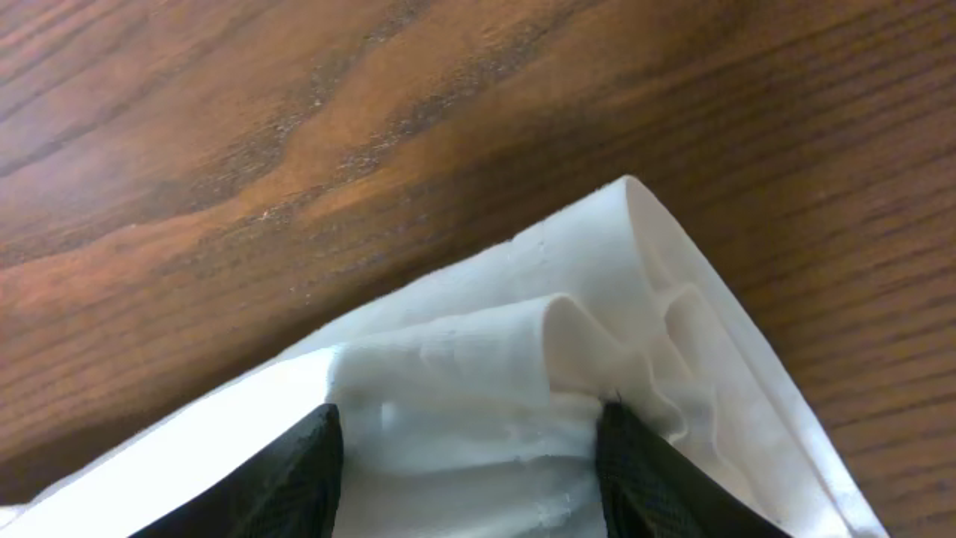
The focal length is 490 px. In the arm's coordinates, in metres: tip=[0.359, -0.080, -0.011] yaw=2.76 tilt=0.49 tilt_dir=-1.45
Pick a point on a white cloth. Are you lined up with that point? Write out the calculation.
White cloth: at (589, 314)
Going straight down, the gripper lands at: (472, 444)
Gap right in the image ~ 0.022 m
Gap up in the image ~ 0.026 m
Image right, in the arm's axes = (cos(yaw), sin(yaw)) = (cos(2.76), sin(2.76)) = (-0.928, 0.372)
Image up, in the arm's axes = (-sin(yaw), cos(yaw)) = (-0.372, -0.928)
Move = gap right * image right + gap up * image up = 0.022 * (-0.928, 0.372) + 0.026 * (-0.372, -0.928) = (-0.030, -0.016) m
Goal = tip + move = (0.359, -0.080) + (-0.030, -0.016) = (0.329, -0.096) m
Length of the move = sqrt((-0.030)**2 + (-0.016)**2) = 0.034 m
Lined up (within 0.02 m)? 0.034 >= 0.02, so no
